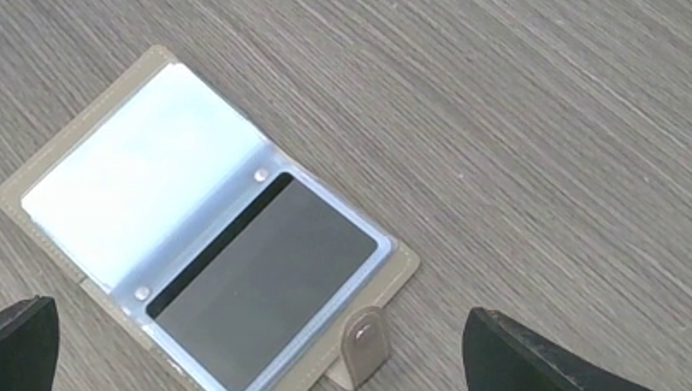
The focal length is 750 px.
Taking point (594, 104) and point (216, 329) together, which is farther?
point (594, 104)

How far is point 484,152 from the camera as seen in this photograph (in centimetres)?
33.9

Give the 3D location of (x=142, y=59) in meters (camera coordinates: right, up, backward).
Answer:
(-0.095, 0.063, -0.340)

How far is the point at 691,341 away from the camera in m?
0.303

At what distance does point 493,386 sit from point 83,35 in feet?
0.999

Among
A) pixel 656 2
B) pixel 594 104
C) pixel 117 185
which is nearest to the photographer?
pixel 117 185

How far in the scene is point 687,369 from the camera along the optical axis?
0.978 feet

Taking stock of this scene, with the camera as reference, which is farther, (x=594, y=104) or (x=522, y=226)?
(x=594, y=104)

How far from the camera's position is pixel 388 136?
1.122 ft

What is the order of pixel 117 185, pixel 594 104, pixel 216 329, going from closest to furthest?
pixel 216 329 < pixel 117 185 < pixel 594 104

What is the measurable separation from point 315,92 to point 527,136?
98 millimetres

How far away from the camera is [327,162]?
0.336m

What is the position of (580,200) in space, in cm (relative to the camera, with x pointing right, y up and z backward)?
(9.9, -0.3, -32.9)

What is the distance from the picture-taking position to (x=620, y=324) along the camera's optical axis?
0.305m

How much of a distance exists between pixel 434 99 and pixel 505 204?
0.060 metres

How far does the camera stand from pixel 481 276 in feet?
1.028

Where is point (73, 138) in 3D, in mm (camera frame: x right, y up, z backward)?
(-122, 25, -324)

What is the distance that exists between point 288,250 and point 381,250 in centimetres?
3.8

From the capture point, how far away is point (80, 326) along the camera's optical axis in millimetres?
301

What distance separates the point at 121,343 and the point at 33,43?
0.165 meters

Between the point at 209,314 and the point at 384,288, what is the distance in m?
0.073

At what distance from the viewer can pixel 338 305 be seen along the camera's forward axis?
299 millimetres

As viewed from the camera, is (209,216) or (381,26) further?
(381,26)
